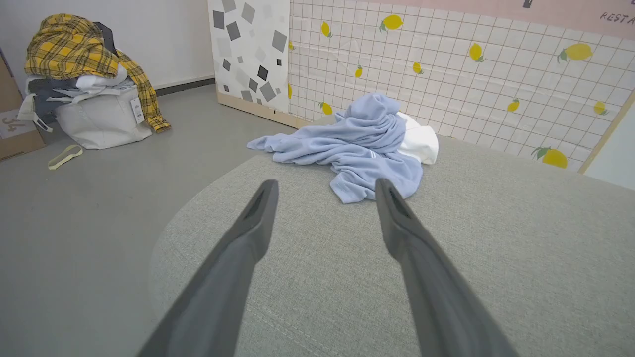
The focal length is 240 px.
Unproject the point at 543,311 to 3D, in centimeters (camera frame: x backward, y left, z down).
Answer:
(-20.5, -20.3, 12.9)

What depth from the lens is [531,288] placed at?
223 mm

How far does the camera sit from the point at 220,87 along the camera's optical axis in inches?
57.76

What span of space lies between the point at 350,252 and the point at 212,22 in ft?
4.802

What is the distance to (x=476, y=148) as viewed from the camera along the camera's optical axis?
1.542 ft

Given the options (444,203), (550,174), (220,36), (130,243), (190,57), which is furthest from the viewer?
(190,57)

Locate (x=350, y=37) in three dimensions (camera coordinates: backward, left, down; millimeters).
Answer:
(-984, -134, -538)

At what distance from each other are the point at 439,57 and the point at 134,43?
1.609m

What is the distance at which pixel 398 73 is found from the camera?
96.1 centimetres

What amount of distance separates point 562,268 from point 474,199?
116 millimetres

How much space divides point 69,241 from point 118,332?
14.93 inches

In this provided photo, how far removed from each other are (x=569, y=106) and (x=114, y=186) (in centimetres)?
161.2

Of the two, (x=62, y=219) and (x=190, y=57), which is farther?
(x=190, y=57)

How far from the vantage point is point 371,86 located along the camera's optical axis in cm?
103.1

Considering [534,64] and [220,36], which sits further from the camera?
[220,36]

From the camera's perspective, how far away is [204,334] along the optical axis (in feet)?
0.173

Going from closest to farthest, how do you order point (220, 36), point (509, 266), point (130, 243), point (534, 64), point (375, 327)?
point (375, 327)
point (509, 266)
point (130, 243)
point (534, 64)
point (220, 36)

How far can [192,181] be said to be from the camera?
3.057 feet

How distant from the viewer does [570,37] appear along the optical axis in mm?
680

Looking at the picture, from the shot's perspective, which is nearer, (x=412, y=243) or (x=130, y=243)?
(x=412, y=243)

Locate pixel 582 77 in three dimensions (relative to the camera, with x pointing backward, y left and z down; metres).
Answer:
(-0.704, -0.820, -0.285)

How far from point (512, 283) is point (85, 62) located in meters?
1.302

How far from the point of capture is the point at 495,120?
87.1cm
